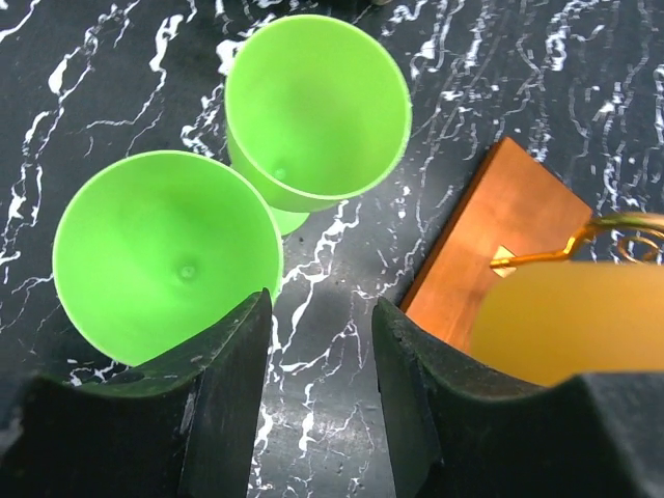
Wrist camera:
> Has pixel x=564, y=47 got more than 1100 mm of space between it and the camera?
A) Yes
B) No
B
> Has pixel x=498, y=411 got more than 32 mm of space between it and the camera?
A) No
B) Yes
B
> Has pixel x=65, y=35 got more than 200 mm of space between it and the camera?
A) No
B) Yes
B
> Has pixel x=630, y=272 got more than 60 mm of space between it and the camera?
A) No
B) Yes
B
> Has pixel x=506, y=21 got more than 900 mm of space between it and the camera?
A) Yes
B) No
B
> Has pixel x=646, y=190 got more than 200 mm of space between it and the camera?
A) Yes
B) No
A
